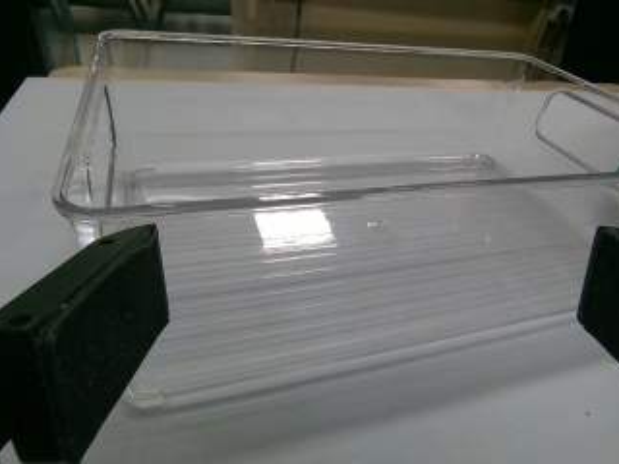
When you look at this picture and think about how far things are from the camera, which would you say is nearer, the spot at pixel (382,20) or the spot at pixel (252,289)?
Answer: the spot at pixel (252,289)
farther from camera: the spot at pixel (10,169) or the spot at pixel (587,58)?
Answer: the spot at pixel (587,58)
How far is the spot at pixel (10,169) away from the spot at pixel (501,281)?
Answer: 28 cm
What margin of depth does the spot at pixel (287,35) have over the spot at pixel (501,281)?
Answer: 126 cm
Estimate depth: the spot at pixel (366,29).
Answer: 153 cm
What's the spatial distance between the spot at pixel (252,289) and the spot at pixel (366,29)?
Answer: 156 cm
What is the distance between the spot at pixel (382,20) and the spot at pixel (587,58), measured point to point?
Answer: 72 cm
